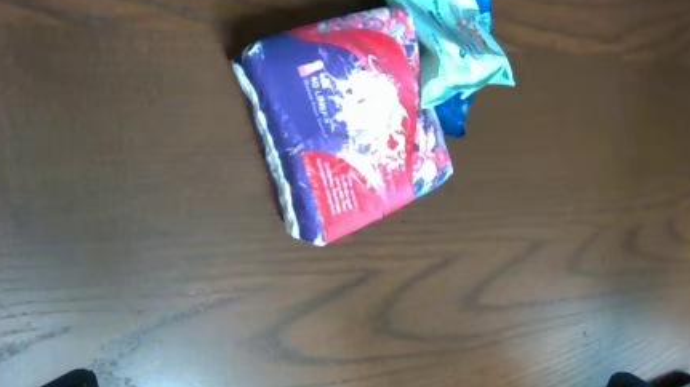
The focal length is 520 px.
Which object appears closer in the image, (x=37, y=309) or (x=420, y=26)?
(x=37, y=309)

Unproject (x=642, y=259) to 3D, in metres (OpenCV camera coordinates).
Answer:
(0.344, 0.077, 0.593)

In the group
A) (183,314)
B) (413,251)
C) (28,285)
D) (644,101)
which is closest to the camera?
(28,285)

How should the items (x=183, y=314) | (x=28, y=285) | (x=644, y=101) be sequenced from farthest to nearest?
(x=644, y=101), (x=183, y=314), (x=28, y=285)

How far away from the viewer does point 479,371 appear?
0.48m

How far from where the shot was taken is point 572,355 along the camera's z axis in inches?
21.50

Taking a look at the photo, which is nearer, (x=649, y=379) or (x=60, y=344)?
(x=60, y=344)

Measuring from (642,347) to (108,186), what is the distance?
605 millimetres

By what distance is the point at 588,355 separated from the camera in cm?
55.9

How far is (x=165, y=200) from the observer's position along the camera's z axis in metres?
0.34

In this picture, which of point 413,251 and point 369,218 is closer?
point 369,218

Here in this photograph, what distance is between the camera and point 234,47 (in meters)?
0.36

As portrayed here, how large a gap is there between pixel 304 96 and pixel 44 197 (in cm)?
16.8

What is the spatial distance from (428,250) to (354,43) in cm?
19.3

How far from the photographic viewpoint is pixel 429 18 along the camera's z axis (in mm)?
378

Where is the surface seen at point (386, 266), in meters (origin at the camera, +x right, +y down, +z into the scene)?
(0.034, 0.060, 0.428)

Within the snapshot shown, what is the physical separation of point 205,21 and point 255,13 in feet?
0.12

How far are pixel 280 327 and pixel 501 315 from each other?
8.88 inches

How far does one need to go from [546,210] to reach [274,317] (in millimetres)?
293

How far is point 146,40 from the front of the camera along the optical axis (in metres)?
0.33

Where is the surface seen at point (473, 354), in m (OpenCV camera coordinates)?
(0.120, 0.151, 0.479)

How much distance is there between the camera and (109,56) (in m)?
0.32

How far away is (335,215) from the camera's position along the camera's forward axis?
0.34 m
